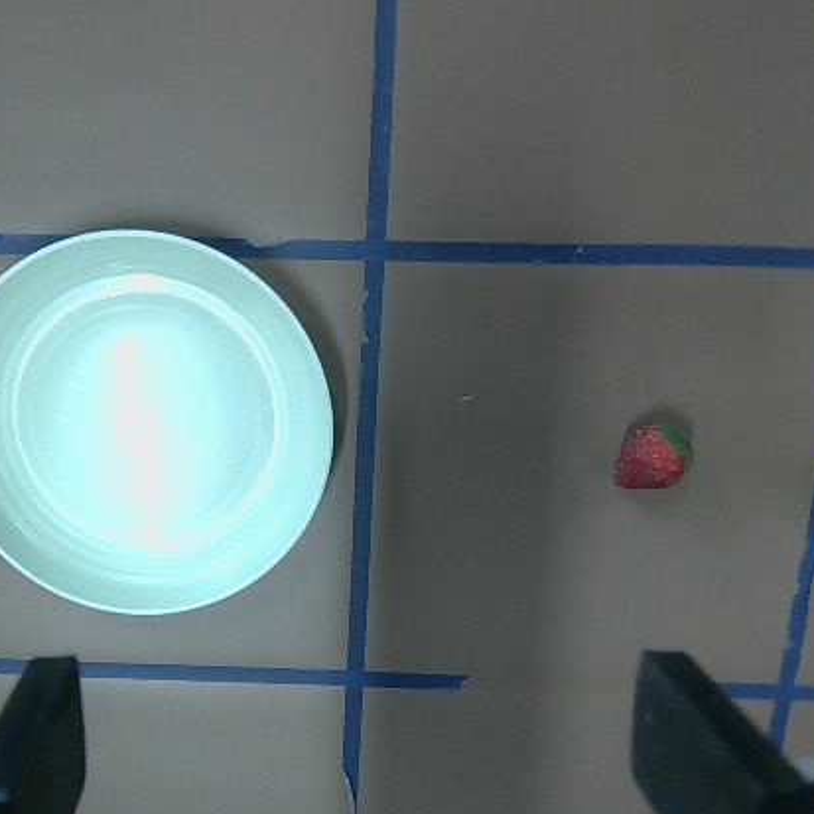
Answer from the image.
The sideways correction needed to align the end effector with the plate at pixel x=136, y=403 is 98 millimeters to the left.
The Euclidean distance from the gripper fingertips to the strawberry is 334 millimeters.
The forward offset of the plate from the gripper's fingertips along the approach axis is 320 millimeters.
